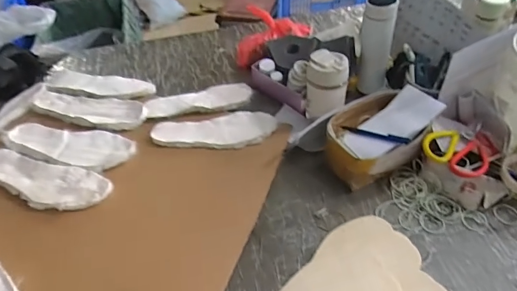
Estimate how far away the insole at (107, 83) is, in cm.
93.7
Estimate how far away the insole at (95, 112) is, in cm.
85.5
